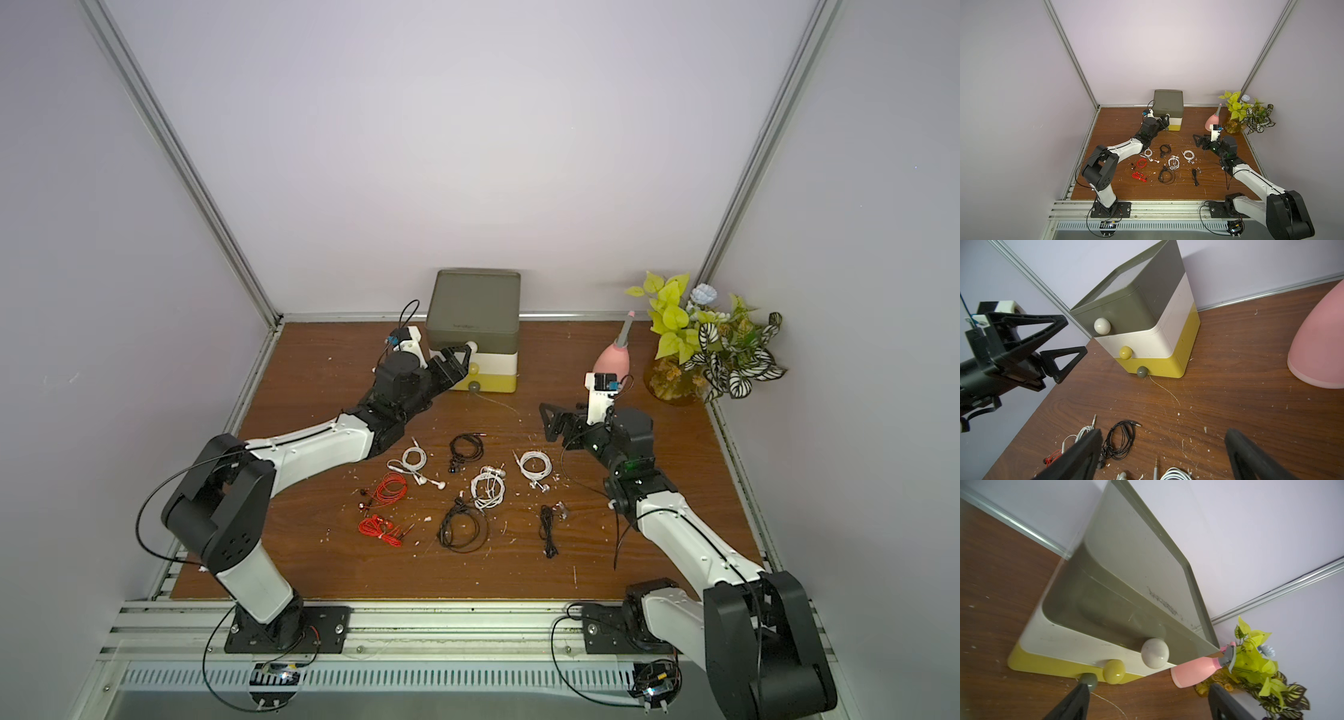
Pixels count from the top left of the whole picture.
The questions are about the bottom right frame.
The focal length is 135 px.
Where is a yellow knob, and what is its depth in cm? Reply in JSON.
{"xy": [1114, 670], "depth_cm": 16.5}
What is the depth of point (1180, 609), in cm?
15.9
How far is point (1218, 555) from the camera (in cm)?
40.3
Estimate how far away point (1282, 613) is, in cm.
53.4
